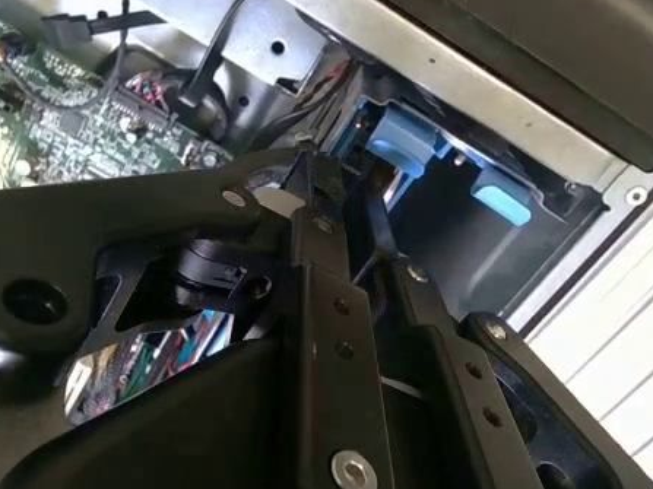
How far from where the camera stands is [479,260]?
0.680ft

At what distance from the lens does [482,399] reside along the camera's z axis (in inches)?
3.41

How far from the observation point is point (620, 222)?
0.15m

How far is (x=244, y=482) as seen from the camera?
2.63 inches

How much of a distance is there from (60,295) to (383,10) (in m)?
0.09

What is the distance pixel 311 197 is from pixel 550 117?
0.06 meters

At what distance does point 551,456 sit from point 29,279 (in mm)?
86

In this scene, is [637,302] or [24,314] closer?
[24,314]

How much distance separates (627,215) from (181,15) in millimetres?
153

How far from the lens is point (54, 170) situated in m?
0.31

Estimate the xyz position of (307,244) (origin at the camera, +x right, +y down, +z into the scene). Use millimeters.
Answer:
(-4, 0, 108)

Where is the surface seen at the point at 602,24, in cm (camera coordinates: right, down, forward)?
(6.1, -4.8, 12.5)

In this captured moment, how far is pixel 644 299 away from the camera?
1.153ft

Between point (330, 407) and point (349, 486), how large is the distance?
1.1 cm

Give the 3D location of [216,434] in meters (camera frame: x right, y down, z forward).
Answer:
(-0.013, 0.023, 0.070)

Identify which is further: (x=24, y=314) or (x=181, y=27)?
(x=181, y=27)

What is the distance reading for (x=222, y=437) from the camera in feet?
0.23

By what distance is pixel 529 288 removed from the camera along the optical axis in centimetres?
16.4

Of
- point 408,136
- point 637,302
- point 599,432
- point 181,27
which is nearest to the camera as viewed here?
point 599,432

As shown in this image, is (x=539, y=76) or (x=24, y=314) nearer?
(x=24, y=314)

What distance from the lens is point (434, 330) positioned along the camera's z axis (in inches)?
3.92

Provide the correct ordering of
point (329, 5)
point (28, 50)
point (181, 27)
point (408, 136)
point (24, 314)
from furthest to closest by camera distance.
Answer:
point (28, 50), point (181, 27), point (408, 136), point (329, 5), point (24, 314)

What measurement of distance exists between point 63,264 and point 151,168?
24.4 cm
